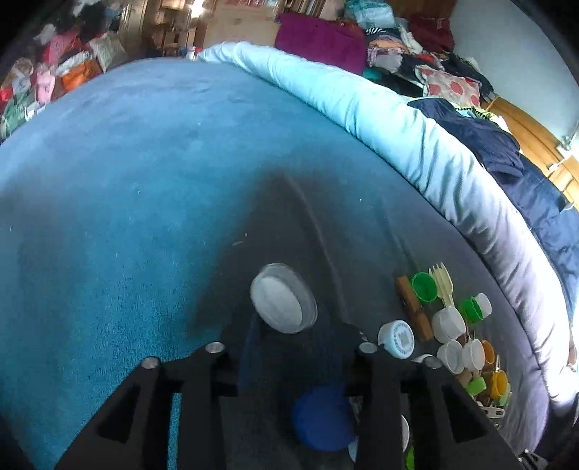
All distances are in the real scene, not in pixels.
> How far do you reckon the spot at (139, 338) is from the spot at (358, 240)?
About 18.4 centimetres
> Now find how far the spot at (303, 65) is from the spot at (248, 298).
About 55.9 centimetres
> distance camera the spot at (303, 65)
About 41.3 centimetres
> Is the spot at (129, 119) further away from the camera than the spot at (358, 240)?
Yep
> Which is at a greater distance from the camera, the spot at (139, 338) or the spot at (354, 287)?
The spot at (354, 287)
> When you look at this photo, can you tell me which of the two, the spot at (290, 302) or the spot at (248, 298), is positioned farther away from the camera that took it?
The spot at (248, 298)
